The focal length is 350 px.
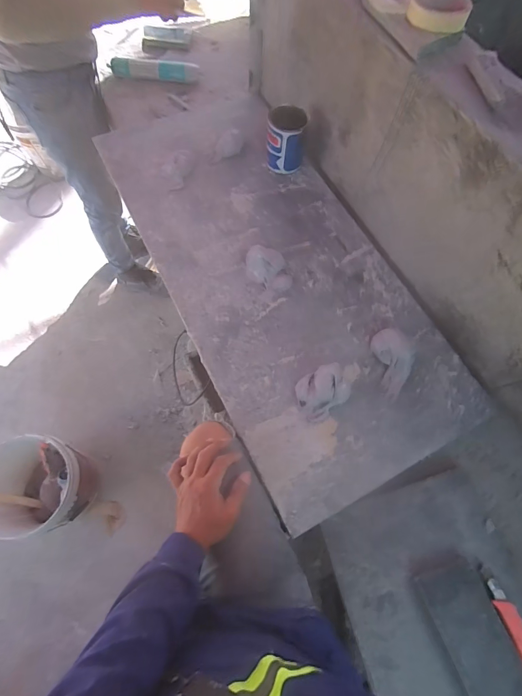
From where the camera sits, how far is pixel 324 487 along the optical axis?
2.105ft

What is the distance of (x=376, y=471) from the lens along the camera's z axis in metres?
0.653

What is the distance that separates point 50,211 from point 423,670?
220.6cm

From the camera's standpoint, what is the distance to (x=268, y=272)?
78.0cm

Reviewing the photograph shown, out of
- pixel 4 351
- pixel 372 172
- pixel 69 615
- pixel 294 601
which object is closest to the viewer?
pixel 294 601

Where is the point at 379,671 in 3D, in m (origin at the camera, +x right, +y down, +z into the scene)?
(0.189, 0.517, 0.557)

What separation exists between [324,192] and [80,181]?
81.9 cm

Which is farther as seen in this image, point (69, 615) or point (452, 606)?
point (69, 615)

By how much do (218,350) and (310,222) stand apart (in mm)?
404

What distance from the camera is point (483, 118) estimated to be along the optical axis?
1.765ft

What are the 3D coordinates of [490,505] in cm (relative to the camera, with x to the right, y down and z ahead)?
(43.9, 30.1, 66.7)

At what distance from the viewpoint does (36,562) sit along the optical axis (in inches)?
47.93

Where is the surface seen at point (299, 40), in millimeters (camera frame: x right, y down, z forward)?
(89, -719, 816)

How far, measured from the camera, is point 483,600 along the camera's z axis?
0.587 meters

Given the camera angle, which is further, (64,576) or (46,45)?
(64,576)

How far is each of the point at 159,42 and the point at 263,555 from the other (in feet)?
4.943

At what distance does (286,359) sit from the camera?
73.0 cm

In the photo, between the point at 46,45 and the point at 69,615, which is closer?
the point at 46,45

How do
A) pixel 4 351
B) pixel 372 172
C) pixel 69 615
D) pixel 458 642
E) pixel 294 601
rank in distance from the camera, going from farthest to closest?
pixel 4 351 > pixel 69 615 > pixel 372 172 > pixel 458 642 > pixel 294 601

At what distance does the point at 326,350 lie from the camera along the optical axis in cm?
74.0

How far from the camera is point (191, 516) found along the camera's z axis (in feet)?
1.716

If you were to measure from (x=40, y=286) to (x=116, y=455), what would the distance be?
91.1 centimetres

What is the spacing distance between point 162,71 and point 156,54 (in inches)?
5.74
